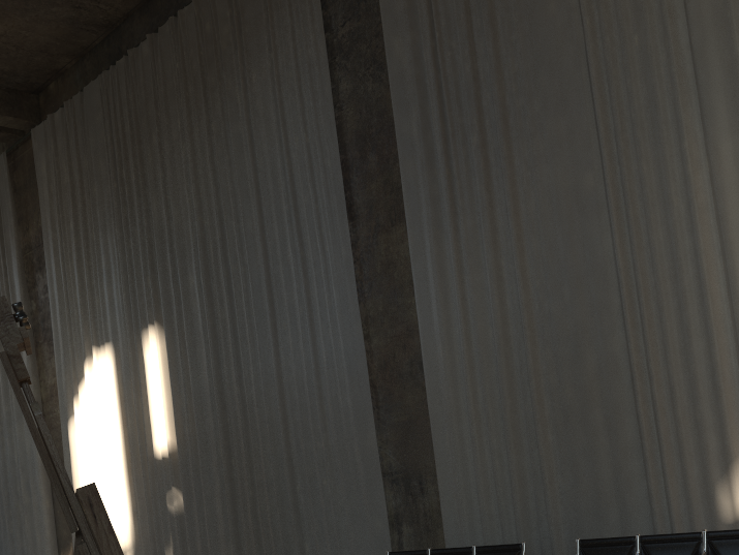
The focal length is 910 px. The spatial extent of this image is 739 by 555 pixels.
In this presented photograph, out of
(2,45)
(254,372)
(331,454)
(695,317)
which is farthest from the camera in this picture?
(2,45)

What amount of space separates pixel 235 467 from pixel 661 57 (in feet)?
25.1

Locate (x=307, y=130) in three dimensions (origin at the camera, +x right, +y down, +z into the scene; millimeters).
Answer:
(-760, -1794, 11849)

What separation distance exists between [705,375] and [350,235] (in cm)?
499

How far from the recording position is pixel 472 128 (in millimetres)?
9837

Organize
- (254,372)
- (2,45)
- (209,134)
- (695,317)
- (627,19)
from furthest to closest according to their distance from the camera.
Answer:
1. (2,45)
2. (209,134)
3. (254,372)
4. (627,19)
5. (695,317)

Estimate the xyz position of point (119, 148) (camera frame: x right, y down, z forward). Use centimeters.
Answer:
(-392, -198, 1510)

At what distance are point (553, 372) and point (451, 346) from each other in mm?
1369

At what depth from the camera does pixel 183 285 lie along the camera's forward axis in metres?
13.6

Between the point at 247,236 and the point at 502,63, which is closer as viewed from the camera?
the point at 502,63

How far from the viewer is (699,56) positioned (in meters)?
8.09

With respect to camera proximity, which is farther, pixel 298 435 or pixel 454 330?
pixel 298 435

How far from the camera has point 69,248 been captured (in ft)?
53.0

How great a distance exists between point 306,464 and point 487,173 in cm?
433

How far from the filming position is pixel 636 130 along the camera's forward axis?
8456 millimetres

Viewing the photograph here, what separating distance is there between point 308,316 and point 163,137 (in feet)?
14.0

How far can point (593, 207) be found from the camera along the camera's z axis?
8.73 metres

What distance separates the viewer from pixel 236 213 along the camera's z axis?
12792 mm

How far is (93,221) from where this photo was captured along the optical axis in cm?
1557

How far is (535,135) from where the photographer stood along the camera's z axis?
9290 mm

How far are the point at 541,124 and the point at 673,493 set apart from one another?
384cm

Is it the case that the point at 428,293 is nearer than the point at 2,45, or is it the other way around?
the point at 428,293

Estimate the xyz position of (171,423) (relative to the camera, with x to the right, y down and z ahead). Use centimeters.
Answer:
(-298, 219, 1368)
